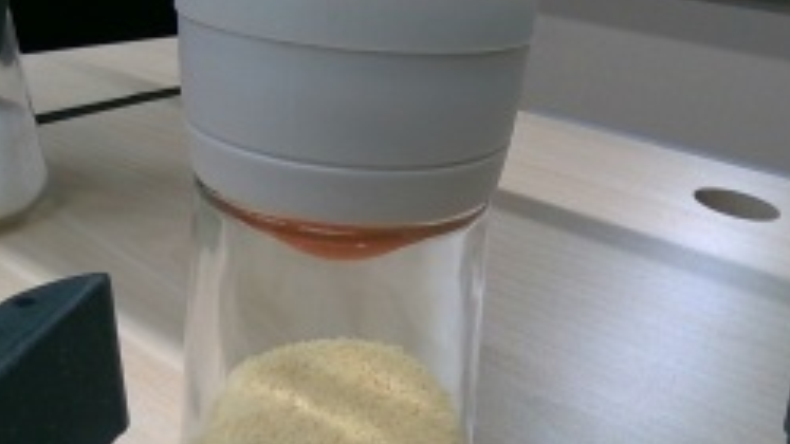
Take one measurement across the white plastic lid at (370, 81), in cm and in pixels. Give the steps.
Real size ≈ 5.5 cm
Edge pixels: (181, 68), (519, 92)
Size in pixels = sqrt((519 - 181)^2 + (92 - 68)^2) = 339 px
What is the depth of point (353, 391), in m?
0.125
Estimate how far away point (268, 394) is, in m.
0.127
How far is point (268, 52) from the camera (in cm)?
10.0
